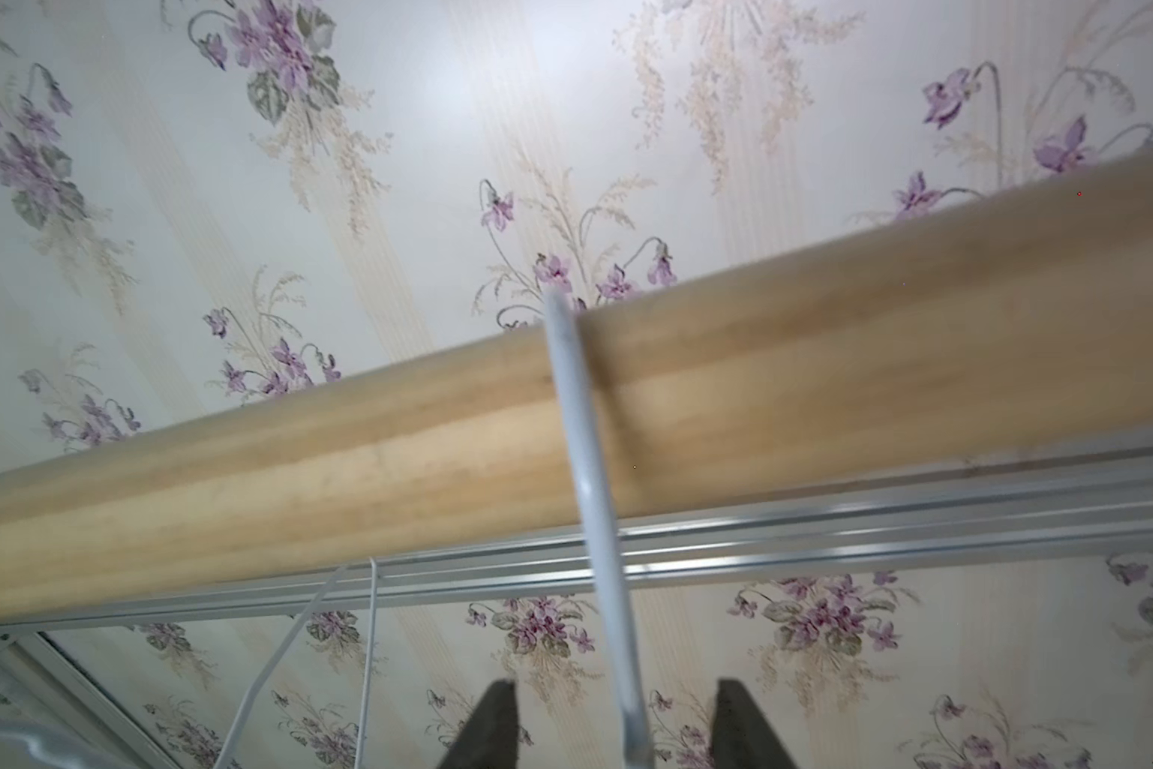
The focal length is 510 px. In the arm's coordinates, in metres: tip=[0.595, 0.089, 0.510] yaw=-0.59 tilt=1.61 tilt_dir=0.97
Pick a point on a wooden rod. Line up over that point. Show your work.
Wooden rod: at (1112, 297)
Spot straight below the gripper: (613, 709)
Error right in the image ≈ 0.067 m
Error up in the image ≈ -0.016 m (measured in the arm's xy plane; from this camera angle, the point appears above the landing spot)
Image right, in the arm's axes = (cos(yaw), sin(yaw)) = (cos(-0.59), sin(-0.59)) = (0.831, -0.556)
Image up, in the arm's axes = (-sin(yaw), cos(yaw)) = (0.556, 0.831)
Move = error right × image right + error up × image up = 0.067 × (0.831, -0.556) + (-0.016) × (0.556, 0.831) = (0.047, -0.051) m
Target = tip + move = (0.595, 0.089) + (0.047, -0.051) = (0.642, 0.038) m
Distance to move = √(0.047² + (-0.051)²) = 0.069 m
Lined up before the move (within 0.02 m)? 0.069 ≥ 0.02, so no
